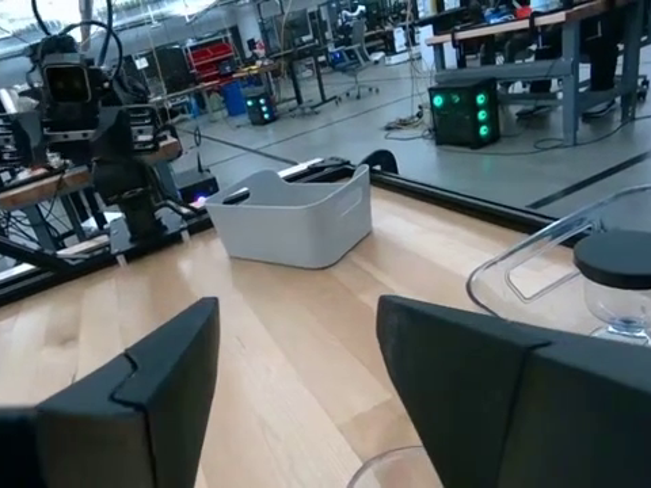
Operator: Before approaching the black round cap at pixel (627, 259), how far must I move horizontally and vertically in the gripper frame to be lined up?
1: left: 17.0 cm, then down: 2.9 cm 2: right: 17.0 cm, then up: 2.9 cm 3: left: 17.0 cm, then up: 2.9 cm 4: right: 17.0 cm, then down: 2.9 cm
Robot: 4: right: 17.0 cm, then down: 2.9 cm
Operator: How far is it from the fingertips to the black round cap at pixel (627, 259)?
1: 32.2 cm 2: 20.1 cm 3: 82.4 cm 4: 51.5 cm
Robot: 2: 20.1 cm
